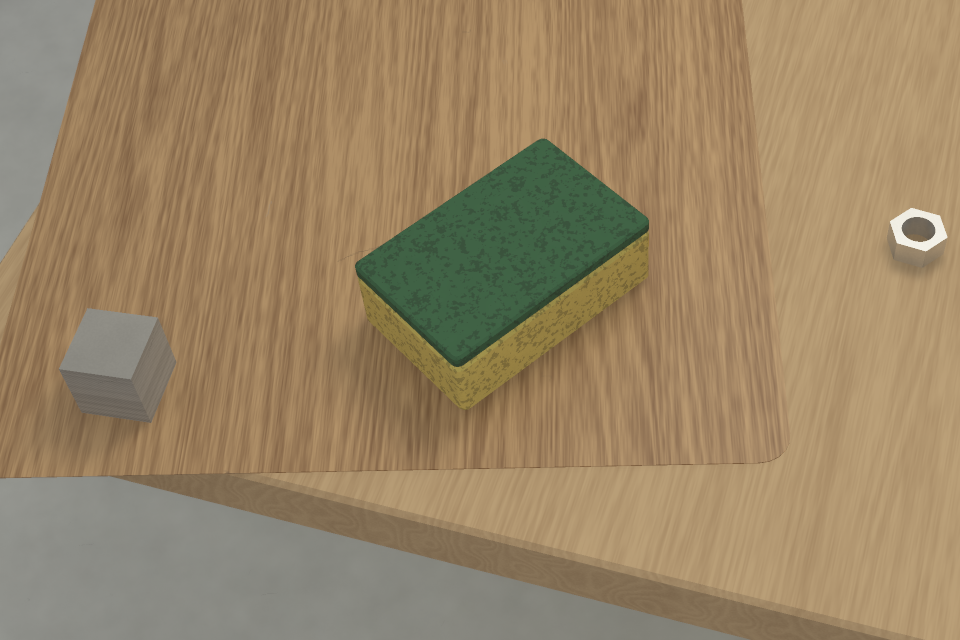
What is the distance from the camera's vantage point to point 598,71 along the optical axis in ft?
2.17

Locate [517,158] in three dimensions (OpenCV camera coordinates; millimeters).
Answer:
(15, -62, 586)

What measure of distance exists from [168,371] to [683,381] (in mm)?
194

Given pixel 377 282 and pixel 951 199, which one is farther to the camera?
pixel 951 199

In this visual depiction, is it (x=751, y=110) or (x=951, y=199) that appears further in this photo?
(x=751, y=110)

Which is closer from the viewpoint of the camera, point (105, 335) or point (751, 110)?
point (105, 335)

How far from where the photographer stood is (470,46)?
0.68 m

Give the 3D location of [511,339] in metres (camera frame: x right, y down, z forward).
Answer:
(0.011, 0.007, 0.545)

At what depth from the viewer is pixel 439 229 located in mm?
567

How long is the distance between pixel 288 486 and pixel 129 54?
0.25 m

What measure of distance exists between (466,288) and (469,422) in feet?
0.16

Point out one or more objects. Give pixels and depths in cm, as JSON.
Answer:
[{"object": "sponge", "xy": [504, 271], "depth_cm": 55.2}]

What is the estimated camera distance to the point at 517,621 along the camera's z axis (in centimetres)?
125.4

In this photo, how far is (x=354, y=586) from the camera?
1.29m

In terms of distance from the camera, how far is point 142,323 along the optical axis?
559 mm

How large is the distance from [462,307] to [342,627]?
775mm

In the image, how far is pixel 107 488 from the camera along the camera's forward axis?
53.90 inches

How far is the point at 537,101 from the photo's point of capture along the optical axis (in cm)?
65.2
